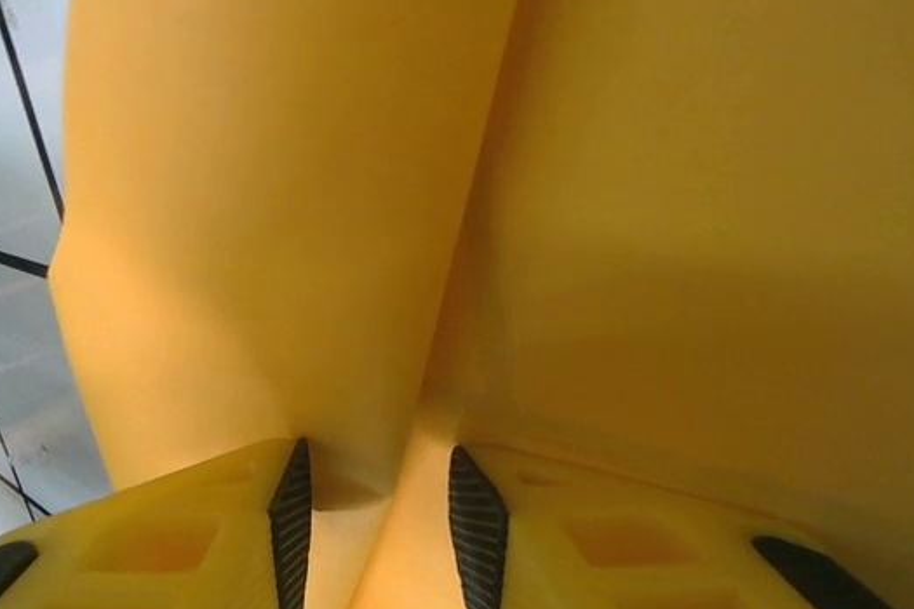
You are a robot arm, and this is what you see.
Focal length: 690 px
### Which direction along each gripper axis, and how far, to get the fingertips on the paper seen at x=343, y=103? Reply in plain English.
That's 0.01 m left, 0.05 m up and 0.01 m forward.

